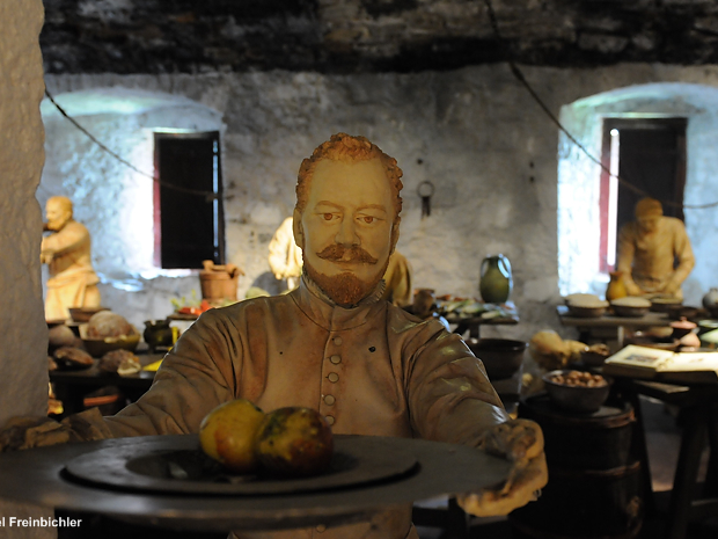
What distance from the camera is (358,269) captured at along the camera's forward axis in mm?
1536

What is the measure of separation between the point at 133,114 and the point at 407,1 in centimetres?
331

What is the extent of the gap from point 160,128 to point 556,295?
4482 millimetres

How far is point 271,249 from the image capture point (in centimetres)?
577

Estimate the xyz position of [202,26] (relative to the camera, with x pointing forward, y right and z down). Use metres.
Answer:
(6.19, -1.42, -2.21)

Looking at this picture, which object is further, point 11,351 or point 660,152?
point 660,152

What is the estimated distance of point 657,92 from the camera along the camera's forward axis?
22.7ft

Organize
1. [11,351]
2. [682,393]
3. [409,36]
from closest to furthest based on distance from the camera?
[11,351], [682,393], [409,36]

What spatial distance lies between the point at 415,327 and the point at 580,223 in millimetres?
6034

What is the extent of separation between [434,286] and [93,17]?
402 cm

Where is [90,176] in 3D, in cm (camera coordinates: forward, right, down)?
(728, -287, -99)

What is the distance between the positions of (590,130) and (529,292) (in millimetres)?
1894

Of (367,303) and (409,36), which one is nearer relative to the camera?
(367,303)

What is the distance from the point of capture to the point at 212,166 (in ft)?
23.8

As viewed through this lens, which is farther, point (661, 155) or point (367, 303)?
point (661, 155)

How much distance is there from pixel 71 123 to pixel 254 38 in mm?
2315

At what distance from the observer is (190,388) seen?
1371 mm

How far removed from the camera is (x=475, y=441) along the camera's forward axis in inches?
44.1

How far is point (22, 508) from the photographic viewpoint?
1121mm

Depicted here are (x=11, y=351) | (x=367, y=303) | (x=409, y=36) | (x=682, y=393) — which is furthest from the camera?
(x=409, y=36)

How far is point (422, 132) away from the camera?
22.3 feet

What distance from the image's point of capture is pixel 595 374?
3.56 metres

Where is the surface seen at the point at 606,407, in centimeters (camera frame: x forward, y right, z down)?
(335, 120, 67)
